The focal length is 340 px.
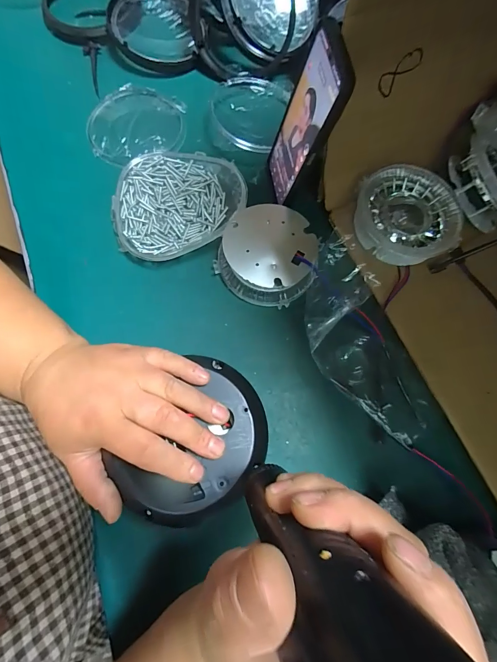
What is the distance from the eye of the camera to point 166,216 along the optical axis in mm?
387

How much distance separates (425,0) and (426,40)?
0.04m

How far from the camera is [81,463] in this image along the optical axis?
0.814 feet

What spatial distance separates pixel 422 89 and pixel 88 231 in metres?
0.97

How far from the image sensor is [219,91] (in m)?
0.46

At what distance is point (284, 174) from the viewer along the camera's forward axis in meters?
0.38

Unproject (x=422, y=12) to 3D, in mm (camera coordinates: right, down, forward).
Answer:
(141, -260, 274)

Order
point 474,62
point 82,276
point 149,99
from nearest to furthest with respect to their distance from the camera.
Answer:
point 474,62 → point 149,99 → point 82,276

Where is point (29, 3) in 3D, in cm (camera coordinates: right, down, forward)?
(-33.9, -50.7, 52.0)

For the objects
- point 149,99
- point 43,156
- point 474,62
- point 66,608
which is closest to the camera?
point 66,608

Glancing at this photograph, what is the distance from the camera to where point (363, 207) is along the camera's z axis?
386mm

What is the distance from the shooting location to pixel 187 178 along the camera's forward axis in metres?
0.40

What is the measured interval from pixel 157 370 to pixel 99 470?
0.09m

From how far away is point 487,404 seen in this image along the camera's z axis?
449 millimetres

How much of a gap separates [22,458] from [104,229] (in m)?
0.94

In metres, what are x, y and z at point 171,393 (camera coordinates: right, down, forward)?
(-0.056, 0.046, 0.246)

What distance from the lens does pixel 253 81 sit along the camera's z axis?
1.482 ft

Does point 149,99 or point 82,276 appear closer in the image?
point 149,99

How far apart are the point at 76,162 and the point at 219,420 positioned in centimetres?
89.5

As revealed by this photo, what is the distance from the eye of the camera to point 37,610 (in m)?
0.20

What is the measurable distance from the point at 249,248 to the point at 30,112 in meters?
0.75

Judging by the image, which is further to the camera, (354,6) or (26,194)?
(26,194)

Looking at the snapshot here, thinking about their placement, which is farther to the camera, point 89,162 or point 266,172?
point 89,162
